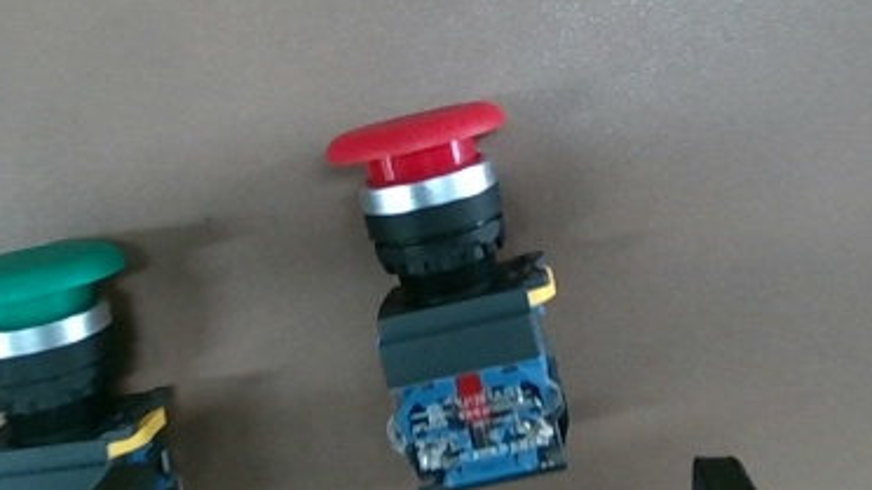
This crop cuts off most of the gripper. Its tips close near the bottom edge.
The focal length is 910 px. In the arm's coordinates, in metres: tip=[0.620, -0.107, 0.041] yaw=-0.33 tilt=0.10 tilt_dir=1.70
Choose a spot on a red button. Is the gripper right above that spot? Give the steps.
Red button: at (446, 284)
Going straight down, the gripper lands at: (439, 423)
Offset right in the picture: about 0.002 m
Offset up in the picture: about 0.029 m
Picture right, in the arm's axes = (cos(yaw), sin(yaw)) = (cos(-0.33), sin(-0.33)) = (0.946, -0.324)
Picture up, in the arm's axes = (-sin(yaw), cos(yaw)) = (0.324, 0.946)
Move = offset right * picture right + offset up * picture up = 0.002 * (0.946, -0.324) + 0.029 * (0.324, 0.946) = (0.011, 0.027) m
New position = tip + move = (0.620, -0.107) + (0.011, 0.027) = (0.631, -0.080) m
Length of the move = sqrt(0.011^2 + 0.027^2) = 0.029 m
Lined up (within 0.02 m)? 0.029 >= 0.02, so no
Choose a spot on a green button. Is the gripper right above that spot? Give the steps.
Green button: at (50, 366)
Going straight down, the gripper lands at: (439, 423)
Offset right in the picture: about -0.084 m
Offset up in the picture: about 0.013 m
Picture right, in the arm's axes = (cos(yaw), sin(yaw)) = (cos(-0.33), sin(-0.33)) = (0.946, -0.324)
Picture up, in the arm's axes = (-sin(yaw), cos(yaw)) = (0.324, 0.946)
Move = offset right * picture right + offset up * picture up = -0.084 * (0.946, -0.324) + 0.013 * (0.324, 0.946) = (-0.075, 0.040) m
New position = tip + move = (0.620, -0.107) + (-0.075, 0.040) = (0.545, -0.067) m
Length of the move = sqrt((-0.075)^2 + 0.040^2) = 0.085 m
Lined up (within 0.02 m)? 0.085 >= 0.02, so no
